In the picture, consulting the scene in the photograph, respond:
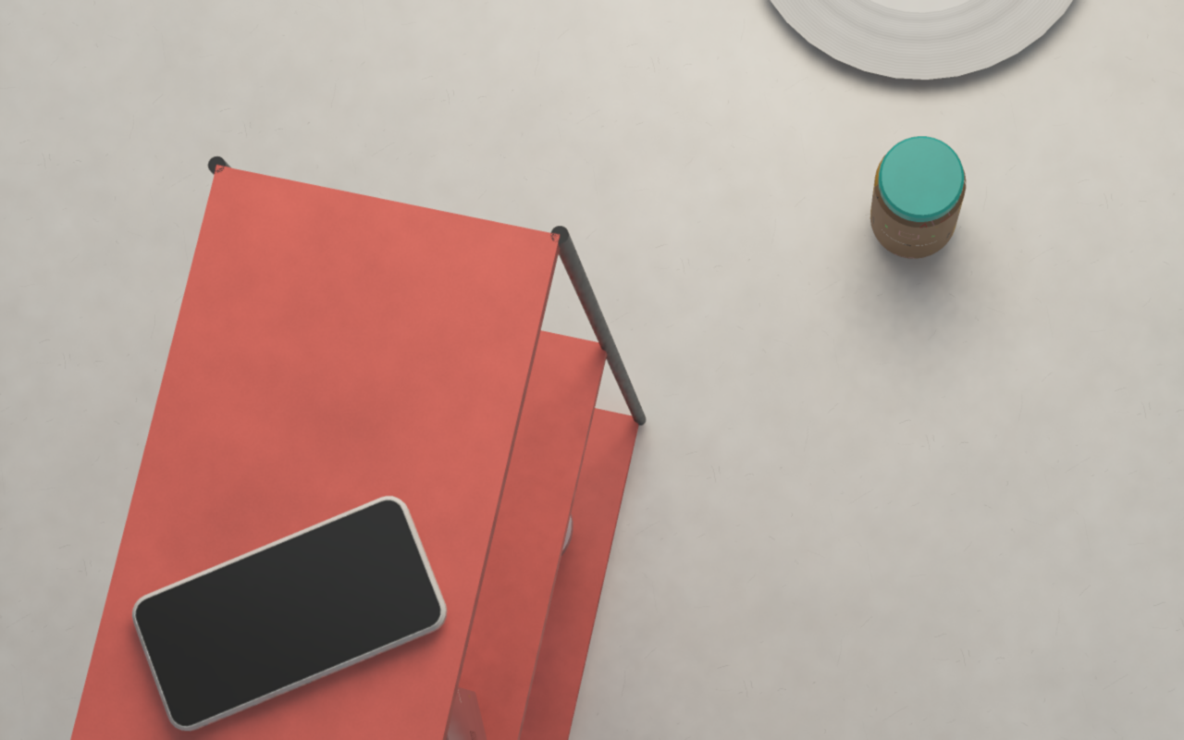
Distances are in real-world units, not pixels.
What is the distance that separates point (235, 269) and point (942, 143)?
646mm

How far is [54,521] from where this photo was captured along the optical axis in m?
1.820

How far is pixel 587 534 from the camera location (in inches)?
69.81

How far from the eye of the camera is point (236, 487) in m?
1.184

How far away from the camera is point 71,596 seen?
1.809m

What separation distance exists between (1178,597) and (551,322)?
1.636ft

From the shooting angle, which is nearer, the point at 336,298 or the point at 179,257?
the point at 336,298

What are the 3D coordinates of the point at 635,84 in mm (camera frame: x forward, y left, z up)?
(1839, -33, 216)

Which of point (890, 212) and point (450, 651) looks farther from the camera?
point (890, 212)

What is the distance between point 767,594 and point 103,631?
69.4 centimetres

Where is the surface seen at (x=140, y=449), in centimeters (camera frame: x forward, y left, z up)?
(182.4, 34.0, -5.9)

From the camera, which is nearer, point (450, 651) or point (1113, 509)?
point (450, 651)

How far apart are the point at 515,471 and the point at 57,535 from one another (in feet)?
1.619

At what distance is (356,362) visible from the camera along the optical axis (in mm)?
1189

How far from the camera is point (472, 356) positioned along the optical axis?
1.185 meters

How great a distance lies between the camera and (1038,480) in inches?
69.43

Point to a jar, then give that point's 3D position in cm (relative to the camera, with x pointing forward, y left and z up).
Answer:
(917, 197), at (167.7, -22.5, 11.9)

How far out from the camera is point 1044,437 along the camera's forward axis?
1768 millimetres
